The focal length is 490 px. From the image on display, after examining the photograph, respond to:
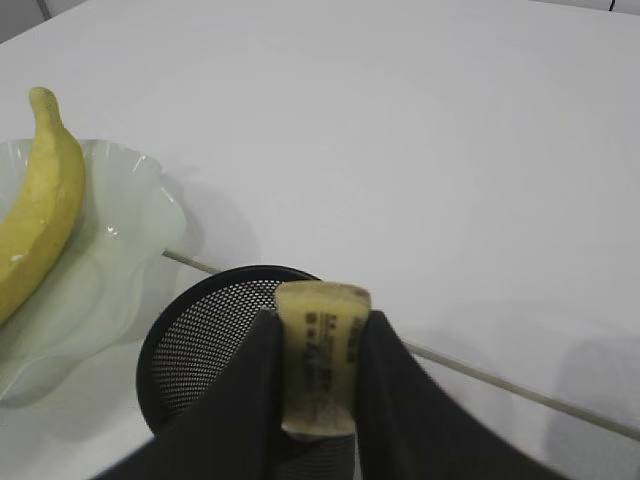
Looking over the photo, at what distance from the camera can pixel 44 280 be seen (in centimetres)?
34.2

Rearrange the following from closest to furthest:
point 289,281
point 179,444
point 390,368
1. point 179,444
2. point 390,368
3. point 289,281

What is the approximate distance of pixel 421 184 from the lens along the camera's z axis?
1.313ft

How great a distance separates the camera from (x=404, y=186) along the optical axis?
0.399 metres

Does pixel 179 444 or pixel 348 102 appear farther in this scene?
pixel 348 102

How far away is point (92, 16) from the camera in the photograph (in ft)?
2.276

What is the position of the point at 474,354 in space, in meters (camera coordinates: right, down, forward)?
(0.089, 0.078, 0.287)

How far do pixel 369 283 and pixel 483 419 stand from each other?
0.107 metres

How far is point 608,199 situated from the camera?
1.226 ft

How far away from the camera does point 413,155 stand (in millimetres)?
428

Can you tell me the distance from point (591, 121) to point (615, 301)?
8.14 inches

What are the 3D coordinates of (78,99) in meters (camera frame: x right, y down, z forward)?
(-0.258, -0.128, 0.526)

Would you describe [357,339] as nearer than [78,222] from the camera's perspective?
Yes

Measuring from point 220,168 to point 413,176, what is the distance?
166 mm

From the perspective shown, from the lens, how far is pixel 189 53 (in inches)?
23.41

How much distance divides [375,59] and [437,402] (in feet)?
1.735

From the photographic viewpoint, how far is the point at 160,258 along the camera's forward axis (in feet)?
1.138

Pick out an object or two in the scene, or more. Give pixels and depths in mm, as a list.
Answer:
- eraser (322, 354): 106 mm
